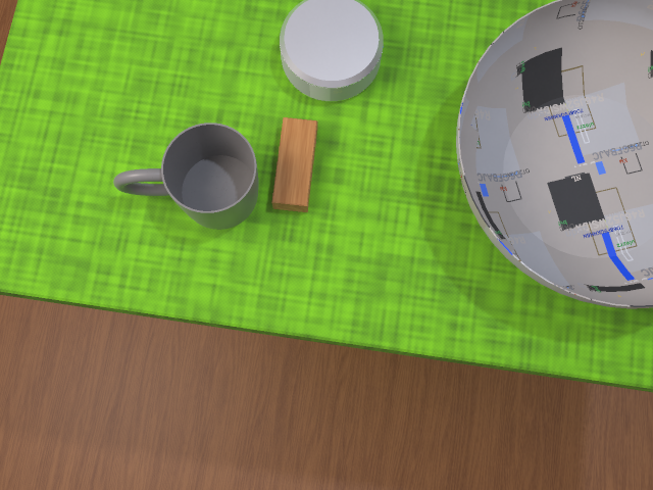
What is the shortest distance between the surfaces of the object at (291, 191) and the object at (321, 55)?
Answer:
2.5 centimetres
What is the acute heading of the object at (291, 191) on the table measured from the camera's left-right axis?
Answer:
84 degrees
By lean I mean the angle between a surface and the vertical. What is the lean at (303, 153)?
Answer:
90 degrees
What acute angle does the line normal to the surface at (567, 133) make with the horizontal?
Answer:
90 degrees
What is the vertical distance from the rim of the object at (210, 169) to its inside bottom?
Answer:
5.8 centimetres
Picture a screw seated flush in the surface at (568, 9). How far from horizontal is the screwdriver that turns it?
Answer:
11 degrees
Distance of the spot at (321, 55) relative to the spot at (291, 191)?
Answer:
11.3 centimetres
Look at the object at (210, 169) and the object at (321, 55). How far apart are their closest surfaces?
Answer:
7.5 centimetres
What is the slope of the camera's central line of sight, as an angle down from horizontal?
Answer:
77 degrees
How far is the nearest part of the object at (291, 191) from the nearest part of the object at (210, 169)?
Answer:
1.2 centimetres
